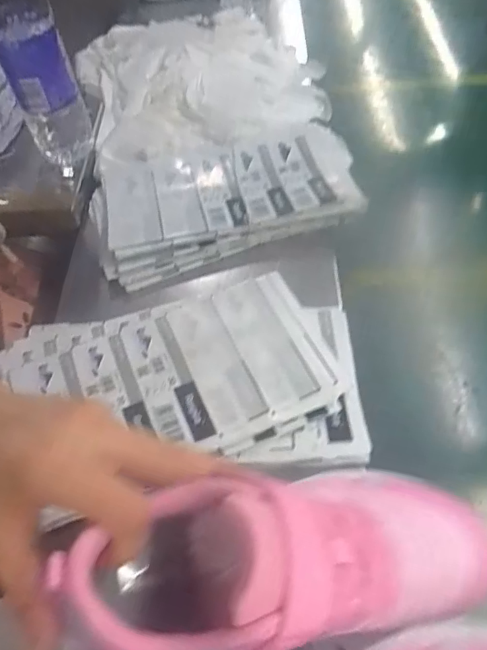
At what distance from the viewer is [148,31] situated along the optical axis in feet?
2.350

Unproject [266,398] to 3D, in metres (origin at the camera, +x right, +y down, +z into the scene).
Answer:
(0.018, 0.057, 0.392)

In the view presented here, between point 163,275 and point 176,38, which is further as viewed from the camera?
point 176,38

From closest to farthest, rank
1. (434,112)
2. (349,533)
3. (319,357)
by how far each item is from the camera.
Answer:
(349,533), (319,357), (434,112)

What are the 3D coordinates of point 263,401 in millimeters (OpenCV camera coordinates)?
(15, 60, 391)

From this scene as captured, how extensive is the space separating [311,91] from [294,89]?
0.033 m

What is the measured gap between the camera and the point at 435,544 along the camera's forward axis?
0.253 m

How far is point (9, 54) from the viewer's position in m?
0.493

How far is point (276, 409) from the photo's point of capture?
38.6 cm

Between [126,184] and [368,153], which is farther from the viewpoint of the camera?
[368,153]

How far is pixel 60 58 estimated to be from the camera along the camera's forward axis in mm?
530

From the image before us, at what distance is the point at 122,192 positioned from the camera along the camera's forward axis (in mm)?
577

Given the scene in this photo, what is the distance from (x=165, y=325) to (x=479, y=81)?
0.623 m

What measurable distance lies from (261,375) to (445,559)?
7.71 inches

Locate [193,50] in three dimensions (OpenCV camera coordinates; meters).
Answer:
(-0.065, -0.352, 0.693)

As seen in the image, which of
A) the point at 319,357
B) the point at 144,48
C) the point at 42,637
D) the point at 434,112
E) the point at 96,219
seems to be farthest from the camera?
the point at 434,112

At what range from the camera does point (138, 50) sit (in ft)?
2.292

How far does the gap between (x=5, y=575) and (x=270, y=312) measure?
0.295 meters

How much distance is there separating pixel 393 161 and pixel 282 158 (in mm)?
460

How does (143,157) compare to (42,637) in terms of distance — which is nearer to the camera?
(42,637)

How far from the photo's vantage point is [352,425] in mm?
390

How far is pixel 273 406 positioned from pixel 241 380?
36 mm

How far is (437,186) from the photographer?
961 millimetres
